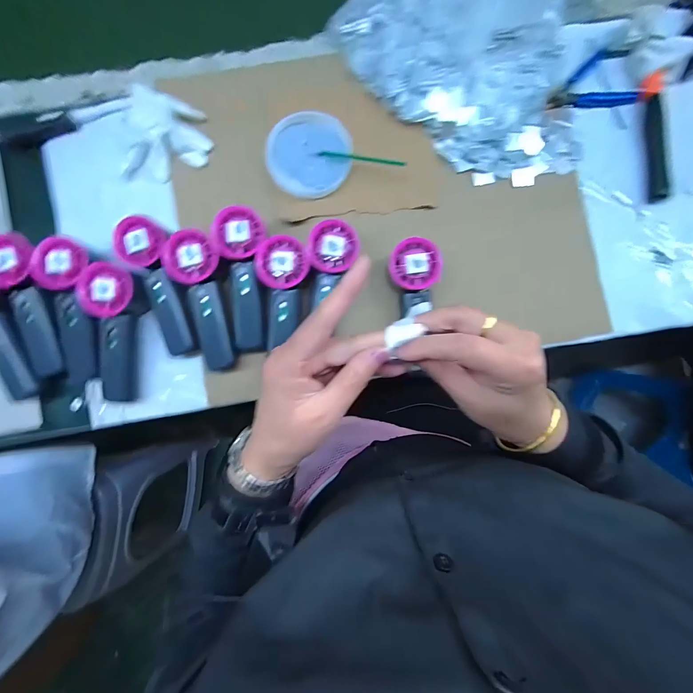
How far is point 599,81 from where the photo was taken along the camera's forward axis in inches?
17.23

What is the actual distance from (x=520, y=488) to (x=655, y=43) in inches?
22.20

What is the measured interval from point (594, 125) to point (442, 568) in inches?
22.18

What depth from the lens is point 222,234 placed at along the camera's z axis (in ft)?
1.204

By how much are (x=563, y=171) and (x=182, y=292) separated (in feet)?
1.610

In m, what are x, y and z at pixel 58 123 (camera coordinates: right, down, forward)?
(-0.354, -0.274, 0.410)

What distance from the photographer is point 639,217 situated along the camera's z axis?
0.428 m

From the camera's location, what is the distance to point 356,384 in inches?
9.59

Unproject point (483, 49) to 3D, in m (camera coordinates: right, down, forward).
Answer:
(0.165, -0.357, 0.401)

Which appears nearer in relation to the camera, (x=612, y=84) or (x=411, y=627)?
(x=411, y=627)

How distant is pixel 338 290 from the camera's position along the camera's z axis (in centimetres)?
21.7

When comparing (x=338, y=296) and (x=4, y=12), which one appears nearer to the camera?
(x=338, y=296)

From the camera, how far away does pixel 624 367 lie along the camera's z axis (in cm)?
107.1

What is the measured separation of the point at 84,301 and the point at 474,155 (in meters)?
0.493

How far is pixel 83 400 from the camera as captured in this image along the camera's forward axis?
16.18 inches

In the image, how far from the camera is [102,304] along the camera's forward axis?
1.190 ft

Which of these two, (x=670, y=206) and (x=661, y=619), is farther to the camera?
(x=670, y=206)

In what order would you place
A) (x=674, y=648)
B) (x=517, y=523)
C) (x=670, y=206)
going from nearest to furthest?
(x=674, y=648)
(x=517, y=523)
(x=670, y=206)

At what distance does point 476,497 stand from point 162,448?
981 millimetres

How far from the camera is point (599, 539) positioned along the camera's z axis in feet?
0.648

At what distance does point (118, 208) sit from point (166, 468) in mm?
679

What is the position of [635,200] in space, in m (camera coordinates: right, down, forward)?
(0.374, -0.190, 0.432)

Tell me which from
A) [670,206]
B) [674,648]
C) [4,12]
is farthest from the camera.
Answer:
[4,12]
